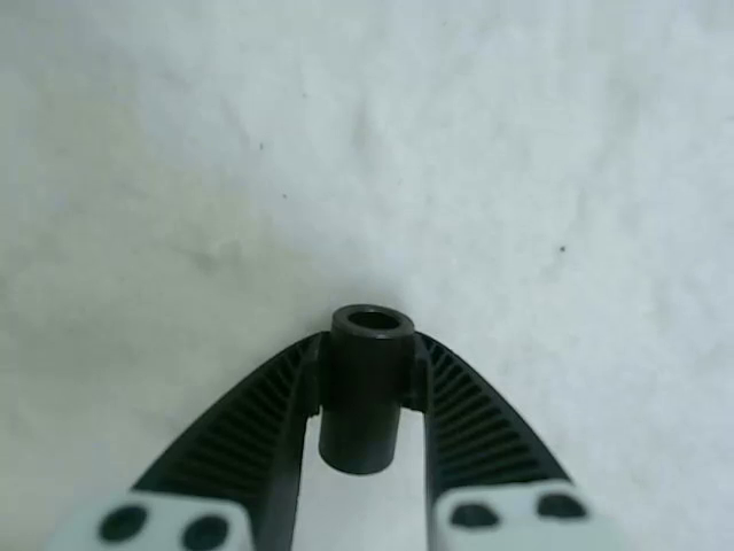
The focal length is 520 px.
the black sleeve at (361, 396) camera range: 4 inches
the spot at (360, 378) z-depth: 4 inches
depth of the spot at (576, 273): 5 inches
